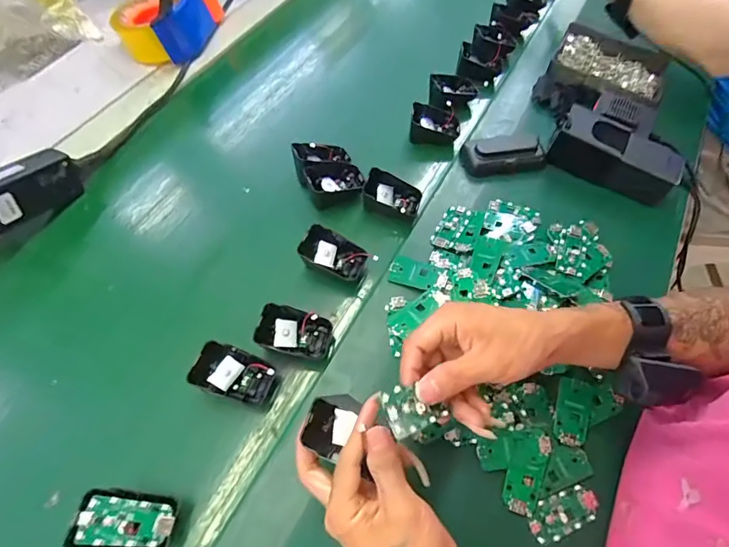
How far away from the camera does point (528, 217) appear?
49.8 centimetres

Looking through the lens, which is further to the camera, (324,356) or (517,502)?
(324,356)

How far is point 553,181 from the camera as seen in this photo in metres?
0.533

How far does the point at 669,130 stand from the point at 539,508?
662 millimetres

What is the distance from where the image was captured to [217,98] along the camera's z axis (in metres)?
0.708

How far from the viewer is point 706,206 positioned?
0.736 metres

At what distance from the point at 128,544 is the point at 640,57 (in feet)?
2.806

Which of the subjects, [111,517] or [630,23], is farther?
[630,23]

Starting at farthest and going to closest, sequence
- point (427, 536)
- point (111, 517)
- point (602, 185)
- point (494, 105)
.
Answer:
point (494, 105)
point (602, 185)
point (111, 517)
point (427, 536)

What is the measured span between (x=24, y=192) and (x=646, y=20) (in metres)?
0.870

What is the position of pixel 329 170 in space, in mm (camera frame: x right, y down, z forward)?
(-39, -125, 526)

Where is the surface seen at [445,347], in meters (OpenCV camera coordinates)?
(0.066, 0.058, 0.330)

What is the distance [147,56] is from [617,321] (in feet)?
2.326

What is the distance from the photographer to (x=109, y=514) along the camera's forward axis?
35.4 cm

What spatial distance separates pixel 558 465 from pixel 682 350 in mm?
147

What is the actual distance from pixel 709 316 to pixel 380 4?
154.7 cm

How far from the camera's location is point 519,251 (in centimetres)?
45.9

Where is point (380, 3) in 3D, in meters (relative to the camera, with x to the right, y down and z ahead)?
(0.066, -0.946, 1.495)

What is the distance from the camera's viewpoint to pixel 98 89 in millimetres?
656

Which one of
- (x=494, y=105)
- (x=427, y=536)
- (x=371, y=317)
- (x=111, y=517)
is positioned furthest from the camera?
(x=494, y=105)

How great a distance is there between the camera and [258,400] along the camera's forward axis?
408 millimetres

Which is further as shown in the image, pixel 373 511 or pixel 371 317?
pixel 371 317

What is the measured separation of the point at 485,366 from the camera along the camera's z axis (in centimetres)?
30.1
